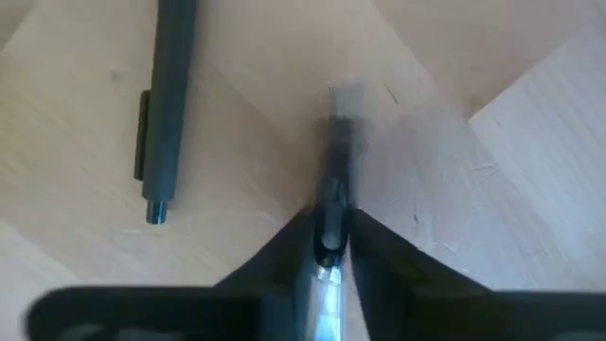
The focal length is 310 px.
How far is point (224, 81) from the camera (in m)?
0.094
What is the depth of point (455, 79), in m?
0.094
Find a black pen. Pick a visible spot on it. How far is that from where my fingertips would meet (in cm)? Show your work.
Where the fingertips would meet: pixel (332, 223), depth ~ 10.9 cm
Black pen: pixel (163, 99), depth ~ 8.9 cm
Ahead = object depth - fingertip depth = 8.9 - 10.9 = -2.0 cm
Right of the fingertips ~ -5.1 cm
Down from the fingertips ~ -3.9 cm
Straight-line distance = sqrt(ahead**2 + right**2 + down**2) = sqrt((-2.0)**2 + (-5.1)**2 + (-3.9)**2) = 6.7 cm
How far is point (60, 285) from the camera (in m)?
0.115
